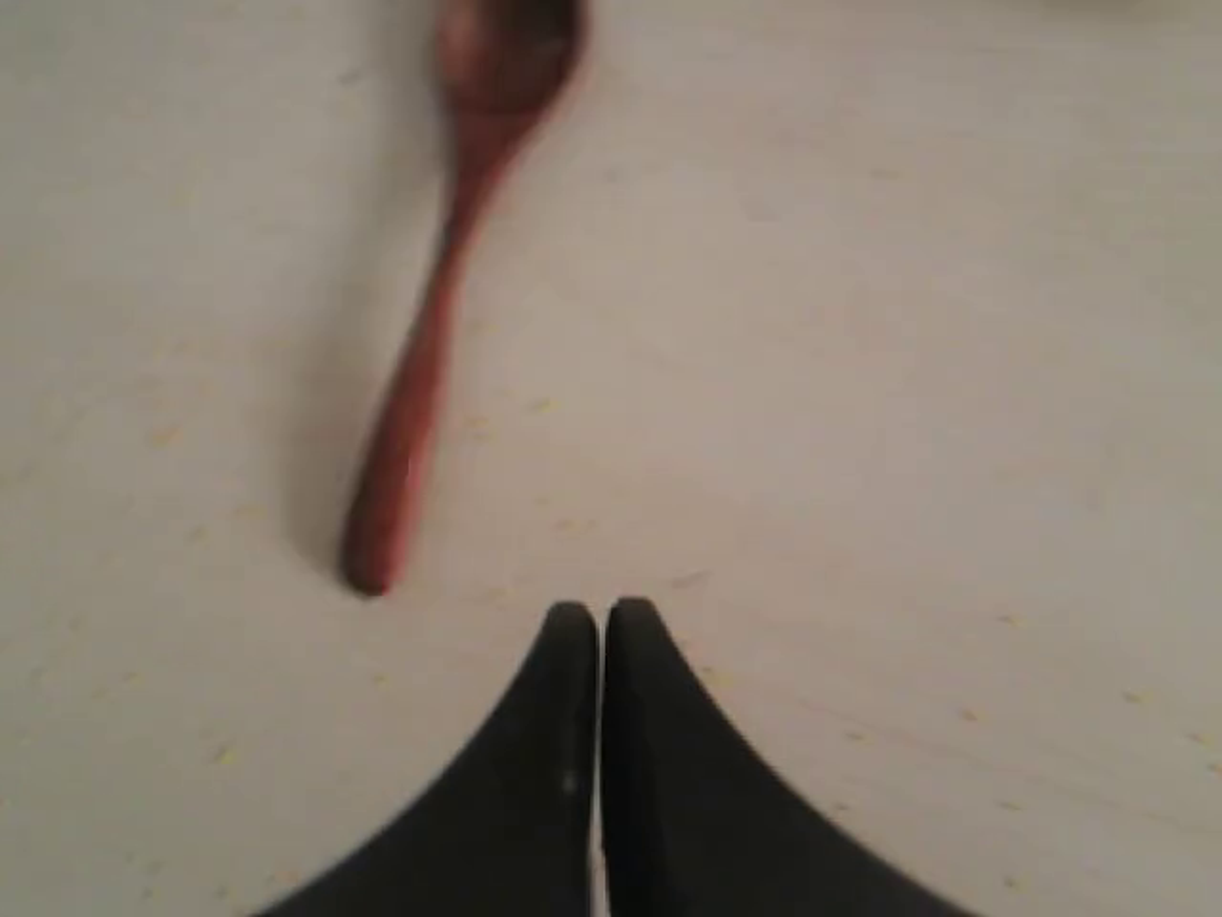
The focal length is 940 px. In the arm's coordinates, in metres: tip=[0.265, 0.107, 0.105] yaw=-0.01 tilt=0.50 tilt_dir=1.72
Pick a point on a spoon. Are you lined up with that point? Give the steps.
Spoon: at (506, 52)
Going straight down, the gripper lands at: (634, 612)
Offset right in the picture ~ -0.036 m
Offset up in the picture ~ 0.148 m
Picture right, in the arm's axes = (cos(yaw), sin(yaw)) = (cos(-0.01), sin(-0.01)) = (1.000, -0.010)
Picture up, in the arm's axes = (-sin(yaw), cos(yaw)) = (0.010, 1.000)
Move = offset right * picture right + offset up * picture up = -0.036 * (1.000, -0.010) + 0.148 * (0.010, 1.000) = (-0.035, 0.148) m
Target = tip + move = (0.265, 0.107) + (-0.035, 0.148) = (0.230, 0.255) m
Distance to move = sqrt((-0.035)**2 + 0.148**2) = 0.152 m
Lined up (within 0.02 m)? 0.152 >= 0.02, so no
